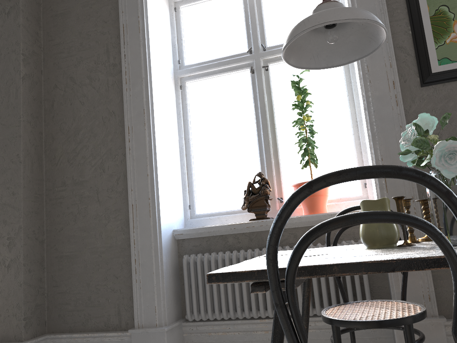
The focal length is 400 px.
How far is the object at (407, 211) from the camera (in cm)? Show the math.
Edges: (407, 198), (414, 243)
Physical span ≈ 16.5 cm
Span in the image = sqrt((414 - 407)^2 + (243 - 198)^2) = 46 px
Distance from the camera = focal length * physical span / span in the image = 400 * 16.5 / 46 = 143.5 cm
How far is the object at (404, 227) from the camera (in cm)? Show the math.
Edges: (400, 196), (406, 246)
Physical span ≈ 17.3 cm
Span in the image = sqrt((406 - 400)^2 + (246 - 196)^2) = 50 px
Distance from the camera = focal length * physical span / span in the image = 400 * 17.3 / 50 = 138.4 cm
